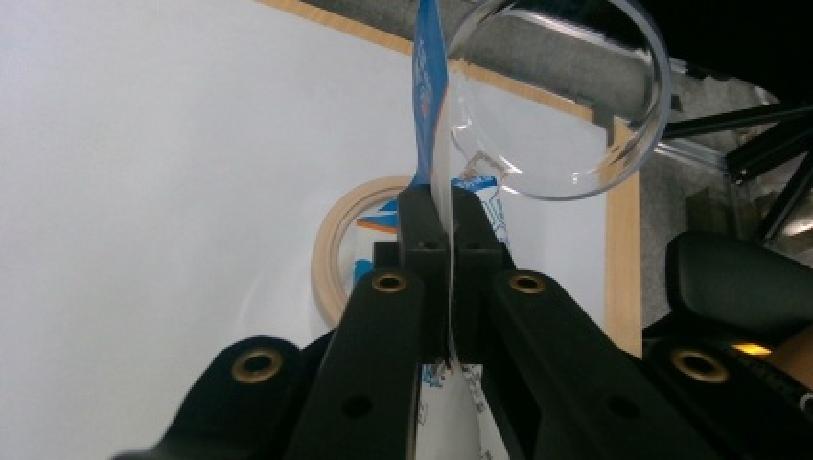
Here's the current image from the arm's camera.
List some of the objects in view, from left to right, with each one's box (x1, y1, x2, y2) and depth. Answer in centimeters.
beige tape roll: [311, 176, 410, 328]; 15.5 cm
black chair: [644, 232, 813, 349]; 36.9 cm

